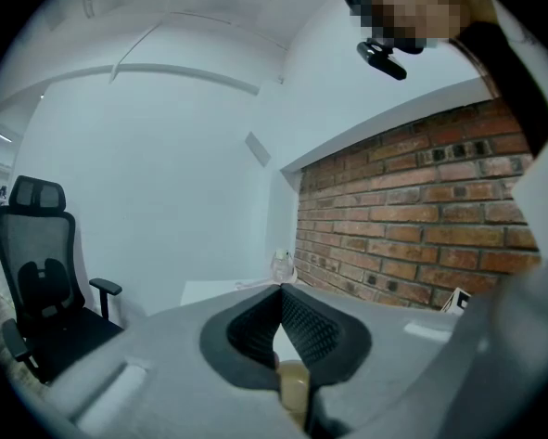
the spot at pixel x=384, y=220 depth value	40.1 cm.
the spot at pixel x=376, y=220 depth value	42.5 cm.
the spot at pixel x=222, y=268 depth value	81.6 cm.
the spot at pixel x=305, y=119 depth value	61.7 cm.
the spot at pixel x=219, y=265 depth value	81.0 cm.
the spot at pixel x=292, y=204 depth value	87.7 cm.
